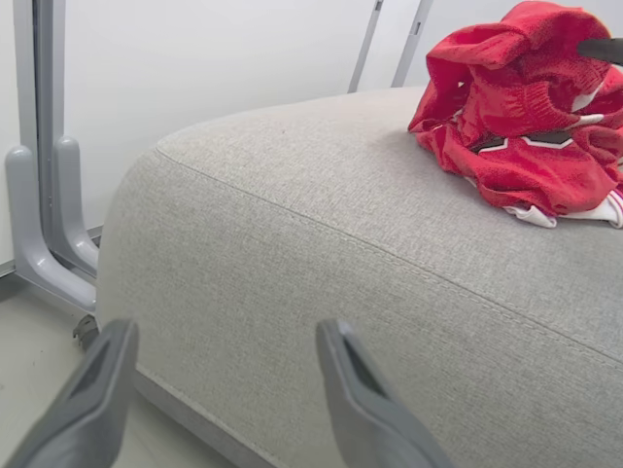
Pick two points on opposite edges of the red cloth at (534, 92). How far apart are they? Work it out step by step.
True size ≈ 14.8 cm
Edges: (520, 206), (546, 2)
Size in the image = √((546 - 520)² + (206 - 2)²) = 206 px
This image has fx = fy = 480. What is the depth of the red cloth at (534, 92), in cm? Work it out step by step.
Distance from the camera = focal length × true size / size in the image = 480 × 14.8 / 206 = 34.5 cm
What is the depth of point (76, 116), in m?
0.671
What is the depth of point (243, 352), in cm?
39.8
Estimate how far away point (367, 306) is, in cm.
32.9
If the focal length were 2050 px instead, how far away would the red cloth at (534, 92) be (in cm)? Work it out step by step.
Distance from the camera = focal length × true size / size in the image = 2050 × 14.8 / 206 = 147.3 cm
